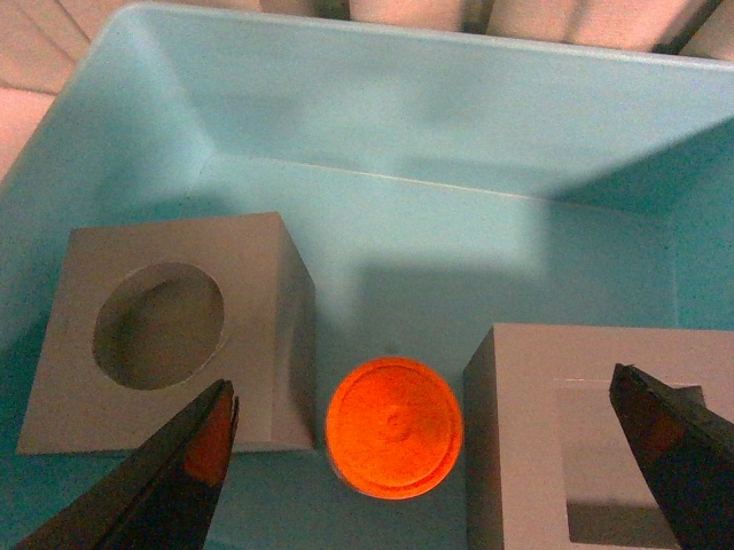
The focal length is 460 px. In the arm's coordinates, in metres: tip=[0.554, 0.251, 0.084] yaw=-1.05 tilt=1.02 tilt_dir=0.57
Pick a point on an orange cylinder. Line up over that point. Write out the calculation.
Orange cylinder: at (396, 426)
Spot straight below the gripper: (401, 434)
Offset right in the picture ≈ -0.001 m
Offset up in the picture ≈ 0.003 m
Picture right, in the arm's axes = (cos(yaw), sin(yaw)) = (cos(-1.05), sin(-1.05)) = (0.498, -0.867)
Picture up, in the arm's axes = (-sin(yaw), cos(yaw)) = (0.867, 0.498)
Move = offset right · picture right + offset up · picture up = -0.001 · (0.498, -0.867) + 0.003 · (0.867, 0.498) = (0.002, 0.002) m
Target = tip + move = (0.554, 0.251) + (0.002, 0.002) = (0.556, 0.253) m
Length of the move = √(0.002² + 0.002²) = 0.003 m
Lined up to begin with (within 0.02 m)? 0.003 < 0.02, so yes
